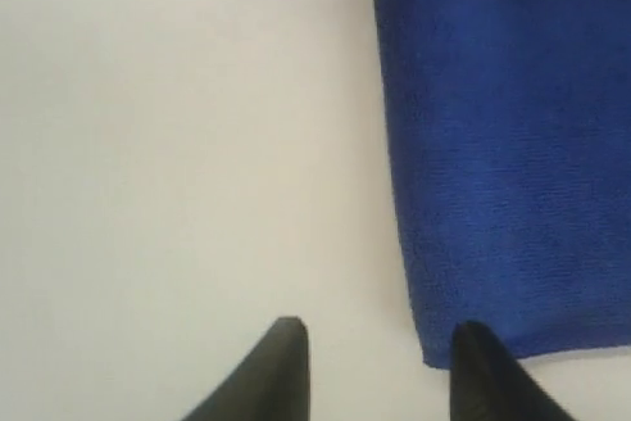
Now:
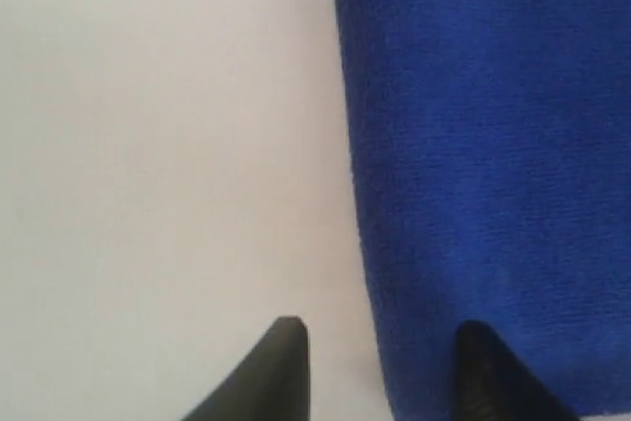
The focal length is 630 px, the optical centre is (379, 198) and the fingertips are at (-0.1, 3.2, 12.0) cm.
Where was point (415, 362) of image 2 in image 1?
[436, 297]
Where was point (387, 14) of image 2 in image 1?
[419, 34]
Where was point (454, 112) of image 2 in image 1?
[470, 109]
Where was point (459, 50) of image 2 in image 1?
[475, 61]
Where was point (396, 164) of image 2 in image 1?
[425, 148]
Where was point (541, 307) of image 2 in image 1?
[536, 264]
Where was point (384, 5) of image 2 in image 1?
[416, 27]
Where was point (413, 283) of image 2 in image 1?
[438, 240]
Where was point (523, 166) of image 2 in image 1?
[523, 152]
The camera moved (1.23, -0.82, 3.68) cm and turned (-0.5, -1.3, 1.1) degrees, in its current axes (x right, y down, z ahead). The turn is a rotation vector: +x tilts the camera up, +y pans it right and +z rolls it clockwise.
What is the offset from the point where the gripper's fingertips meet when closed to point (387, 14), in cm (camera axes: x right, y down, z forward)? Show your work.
Same point in image 1: (419, 34)
Lens distortion: small
Without the rotation = (419, 34) rotated by (0.5, 1.3, -1.1) degrees = (430, 27)
Parallax in x = 430 − 387 = 43 px
Pixels from centre = 430 − 379 = 51 px
Depth = (focal length × move right − pixels from centre × move ahead) ÷ parallax = (630 × 1.23 − 51 × 3.68) ÷ 43 = (774.9 − 187.68) ÷ 43 = 587.22 ÷ 43 = 13.7 cm
Right of the camera = (x − centre x) × depth ÷ focal length = (387 − 379) × 13.7 ÷ 630 = 0.2 cm
Down from the camera = (y − centre y) × depth ÷ focal length = (14 − 198) × 13.7 ÷ 630 = -4.0 cm
Offset = (right, down, depth) − fingertips = (0.2, -4.0, 13.7) − (-0.1, 3.2, 12.0) = (0.3, -7.2, 1.7) cm
Between the fingers? no
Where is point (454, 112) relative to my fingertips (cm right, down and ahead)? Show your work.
Same point in image 1: (470, 109)
Lens distortion: small
Without the rotation = (470, 109) rotated by (0.5, 1.3, -1.1) degrees = (483, 101)
Parallax in x = 483 − 454 = 29 px
Pixels from centre = 483 − 379 = 104 px
Depth = (focal length × move right − pixels from centre × move ahead) ÷ parallax = (630 × 1.23 − 104 × 3.68) ÷ 29 = (774.9 − 382.72) ÷ 29 = 392.18 ÷ 29 = 13.5 cm
Right of the camera = (x − centre x) × depth ÷ focal length = (454 − 379) × 13.5 ÷ 630 = 1.6 cm
Down from the camera = (y − centre y) × depth ÷ focal length = (112 − 198) × 13.5 ÷ 630 = -1.8 cm
Offset = (right, down, depth) − fingertips = (1.6, -1.8, 13.5) − (-0.1, 3.2, 12.0) = (1.7, -5.0, 1.5) cm
Between the fingers? no
